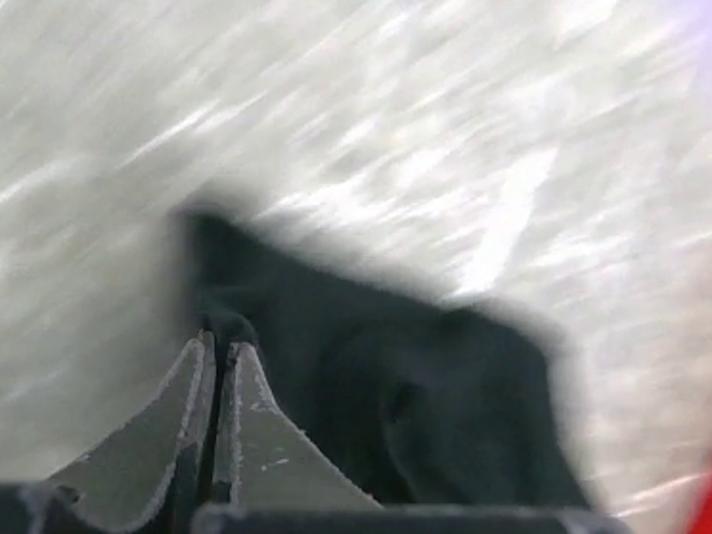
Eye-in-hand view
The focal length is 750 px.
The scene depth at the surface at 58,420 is 0.293 metres.
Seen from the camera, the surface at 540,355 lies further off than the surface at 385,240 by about 0.073 metres.
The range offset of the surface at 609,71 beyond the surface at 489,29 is 0.079 metres.
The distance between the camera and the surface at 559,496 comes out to 0.481 metres.
